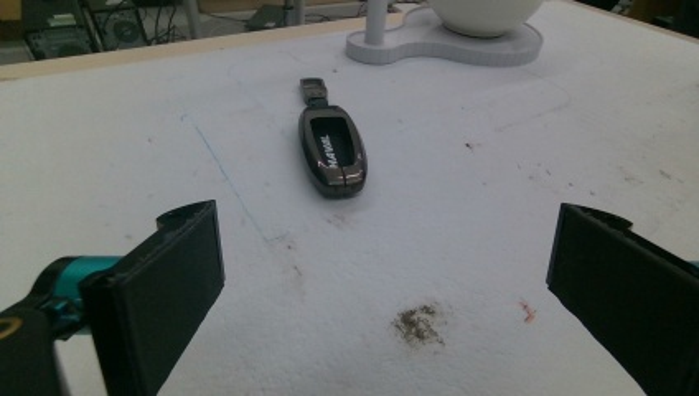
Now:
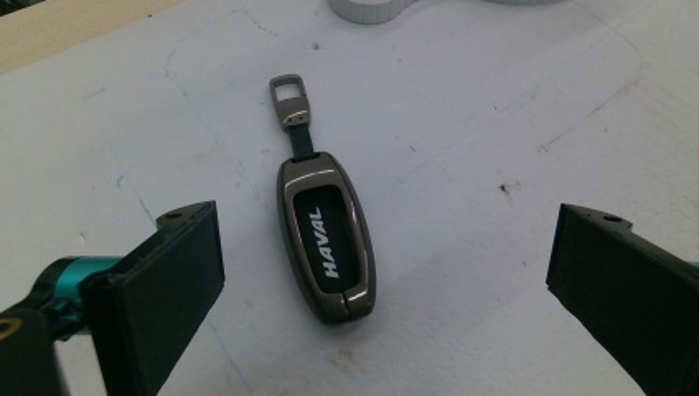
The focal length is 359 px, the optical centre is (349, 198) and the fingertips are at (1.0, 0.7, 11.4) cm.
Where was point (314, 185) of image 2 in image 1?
[327, 116]
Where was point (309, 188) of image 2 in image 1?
[323, 117]
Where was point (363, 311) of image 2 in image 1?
[356, 185]
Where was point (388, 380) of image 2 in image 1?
[372, 236]
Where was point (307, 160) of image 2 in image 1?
[323, 109]
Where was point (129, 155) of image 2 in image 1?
[193, 106]
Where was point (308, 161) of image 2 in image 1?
[323, 109]
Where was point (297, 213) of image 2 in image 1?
[313, 130]
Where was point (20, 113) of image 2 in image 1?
[121, 82]
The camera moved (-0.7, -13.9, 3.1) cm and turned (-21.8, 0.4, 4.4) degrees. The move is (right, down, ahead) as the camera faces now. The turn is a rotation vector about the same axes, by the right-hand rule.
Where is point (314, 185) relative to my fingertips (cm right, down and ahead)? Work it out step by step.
Match in image 1: (327, 116)
Lens distortion: small
Corrected for the turn = (327, 116) rotated by (21.8, -0.4, -4.4) degrees = (307, -48)
Shift in y = -48 - 185 = -233 px
Pixels from centre = -48 - 198 = -246 px
Depth = (focal length * move down - pixels from centre * move ahead) / shift = (359 * (-13.9) - (-246) * 3.1) / (-233) = (-4990.1 - (-762.6)) / (-233) = -4227.5 / (-233) = 18.1 cm
Right of the camera = (x - centre x) * depth / focal length = (314 - 349) * 18.1 / 359 = -1.8 cm
Down from the camera = (y - centre y) * depth / focal length = (185 - 198) * 18.1 / 359 = -0.7 cm
From the fingertips = (right, down, depth) - fingertips = (-1.8, -0.7, 18.1) - (1.0, 0.7, 11.4) = (-2.8, -1.4, 6.7) cm
Is that point where the fingertips would close? no
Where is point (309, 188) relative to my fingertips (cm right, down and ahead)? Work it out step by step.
Match in image 1: (323, 117)
Lens distortion: small
Corrected for the turn = (323, 117) rotated by (21.8, -0.4, -4.4) degrees = (302, -46)
Shift in y = -46 - 188 = -234 px
Pixels from centre = -46 - 198 = -244 px
Depth = (focal length * move down - pixels from centre * move ahead) / shift = (359 * (-13.9) - (-244) * 3.1) / (-234) = (-4990.1 - (-756.4)) / (-234) = -4233.7 / (-234) = 18.1 cm
Right of the camera = (x - centre x) * depth / focal length = (309 - 349) * 18.1 / 359 = -2.0 cm
Down from the camera = (y - centre y) * depth / focal length = (188 - 198) * 18.1 / 359 = -0.5 cm
From the fingertips = (right, down, depth) - fingertips = (-2.0, -0.5, 18.1) - (1.0, 0.7, 11.4) = (-3.0, -1.2, 6.7) cm
Is that point where the fingertips would close? no
